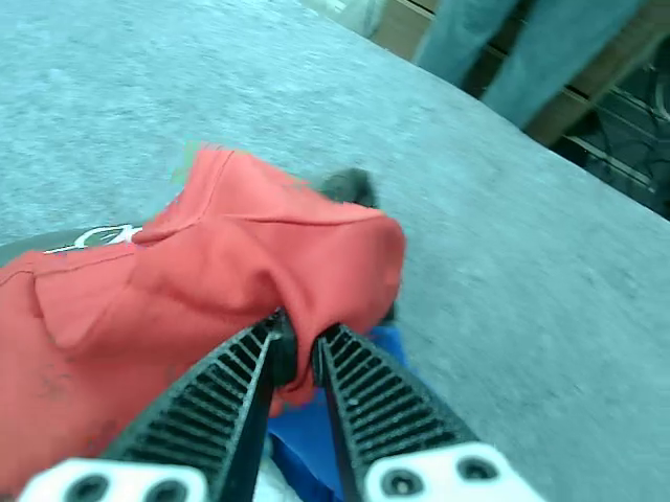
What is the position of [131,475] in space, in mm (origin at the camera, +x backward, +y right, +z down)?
(-71, -29, 34)

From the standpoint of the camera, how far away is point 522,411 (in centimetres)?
29.4

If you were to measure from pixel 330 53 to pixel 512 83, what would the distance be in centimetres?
63.6

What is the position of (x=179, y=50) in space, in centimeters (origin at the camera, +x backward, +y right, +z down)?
(-35.0, -10.5, -14.3)

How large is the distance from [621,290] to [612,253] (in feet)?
0.088

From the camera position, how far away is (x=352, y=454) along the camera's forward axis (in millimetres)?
82

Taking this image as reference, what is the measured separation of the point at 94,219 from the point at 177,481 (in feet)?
0.870

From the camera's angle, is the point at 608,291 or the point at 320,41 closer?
the point at 608,291

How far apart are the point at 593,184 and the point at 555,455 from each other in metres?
0.195

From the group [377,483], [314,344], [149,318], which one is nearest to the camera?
[377,483]

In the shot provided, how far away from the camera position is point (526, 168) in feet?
1.163

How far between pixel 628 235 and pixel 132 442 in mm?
369

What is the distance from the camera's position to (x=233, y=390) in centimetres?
9.8

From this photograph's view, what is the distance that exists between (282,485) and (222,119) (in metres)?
0.238

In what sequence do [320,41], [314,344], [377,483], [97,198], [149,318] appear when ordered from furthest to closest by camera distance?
1. [320,41]
2. [97,198]
3. [149,318]
4. [314,344]
5. [377,483]

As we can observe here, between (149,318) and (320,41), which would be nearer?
(149,318)

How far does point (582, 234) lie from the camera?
13.46 inches

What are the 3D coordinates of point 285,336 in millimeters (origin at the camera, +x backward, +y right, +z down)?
(-118, -10, 22)

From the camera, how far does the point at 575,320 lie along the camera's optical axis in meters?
0.319

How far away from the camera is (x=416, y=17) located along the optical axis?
108.2cm

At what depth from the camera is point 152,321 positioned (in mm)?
145

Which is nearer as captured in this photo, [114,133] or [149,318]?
[149,318]

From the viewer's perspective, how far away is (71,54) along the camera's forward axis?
1.106 feet
